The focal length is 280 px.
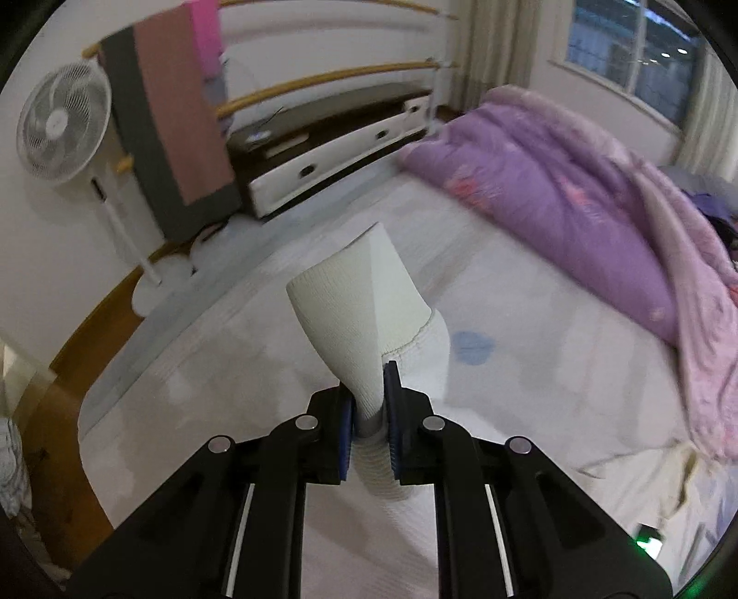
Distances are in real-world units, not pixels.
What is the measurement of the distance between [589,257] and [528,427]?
1.226ft

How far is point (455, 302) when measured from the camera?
425mm

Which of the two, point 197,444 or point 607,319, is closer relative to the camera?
point 197,444

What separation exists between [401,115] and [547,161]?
4.108ft

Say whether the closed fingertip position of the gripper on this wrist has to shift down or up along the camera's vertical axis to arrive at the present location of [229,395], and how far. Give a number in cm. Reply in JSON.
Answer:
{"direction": "down", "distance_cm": 9.5}

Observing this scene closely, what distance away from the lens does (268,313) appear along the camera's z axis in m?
0.406

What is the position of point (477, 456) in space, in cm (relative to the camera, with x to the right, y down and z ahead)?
(2.8, 4.1, 6.1)

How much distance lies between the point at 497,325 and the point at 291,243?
0.380 m

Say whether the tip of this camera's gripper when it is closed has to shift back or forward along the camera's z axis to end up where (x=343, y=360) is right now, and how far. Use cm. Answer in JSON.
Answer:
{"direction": "back", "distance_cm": 3.0}

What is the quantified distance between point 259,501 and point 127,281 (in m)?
1.737

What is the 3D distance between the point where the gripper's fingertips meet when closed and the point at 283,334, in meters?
0.283

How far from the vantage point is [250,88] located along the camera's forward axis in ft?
3.483

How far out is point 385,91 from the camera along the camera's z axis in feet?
4.985

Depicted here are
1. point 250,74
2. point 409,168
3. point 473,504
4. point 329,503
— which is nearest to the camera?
point 473,504

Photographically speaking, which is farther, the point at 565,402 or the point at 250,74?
the point at 250,74

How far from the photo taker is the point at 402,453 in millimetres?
68

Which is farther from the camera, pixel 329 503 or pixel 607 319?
pixel 607 319

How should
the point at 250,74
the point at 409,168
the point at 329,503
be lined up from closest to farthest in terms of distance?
the point at 329,503, the point at 409,168, the point at 250,74

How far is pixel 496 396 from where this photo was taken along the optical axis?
1.078 feet

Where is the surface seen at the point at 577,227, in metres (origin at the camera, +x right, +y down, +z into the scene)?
(0.431, -0.147, 0.457)

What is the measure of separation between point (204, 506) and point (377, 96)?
189.9 centimetres

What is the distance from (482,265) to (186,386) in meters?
0.520

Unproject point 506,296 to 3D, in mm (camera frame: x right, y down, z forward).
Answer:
(229, -4, 434)

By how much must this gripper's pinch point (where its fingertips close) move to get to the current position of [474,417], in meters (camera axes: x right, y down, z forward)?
(0.134, 0.116, 0.187)

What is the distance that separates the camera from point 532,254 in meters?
0.499

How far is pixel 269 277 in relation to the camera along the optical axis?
44.7cm

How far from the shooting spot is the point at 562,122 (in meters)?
0.693
